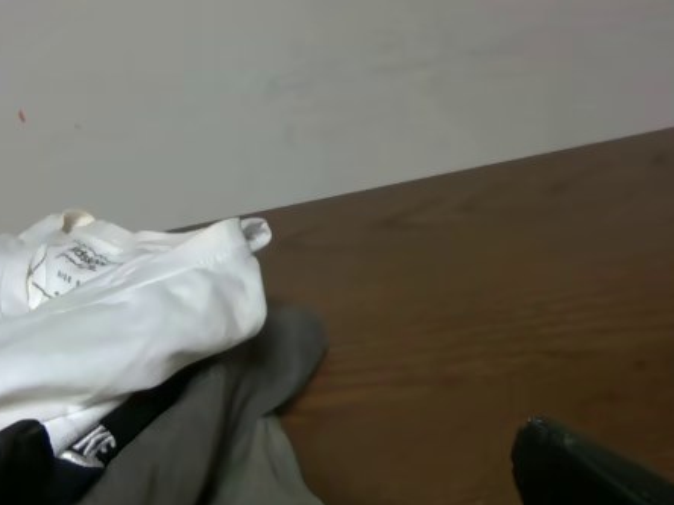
**Question:** What 3D move, in the hand's own frame, puts the fingertips on the grey garment @ 266,504?
Options: left 0.3 in, up 5.5 in and forward 3.8 in | left 0.3 in, down 5.5 in and forward 3.8 in
**Answer:** left 0.3 in, down 5.5 in and forward 3.8 in

**Question:** Give the horizontal offset in the image from the fingertips to the white fabric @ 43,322.
Options: left 4.5 in | right 4.5 in
**Answer:** left 4.5 in

**Question:** What's the approach distance from the fingertips to the white fabric?
Options: 5.1 in | 1.4 in | 9.5 in | 2.7 in
**Answer:** 5.1 in

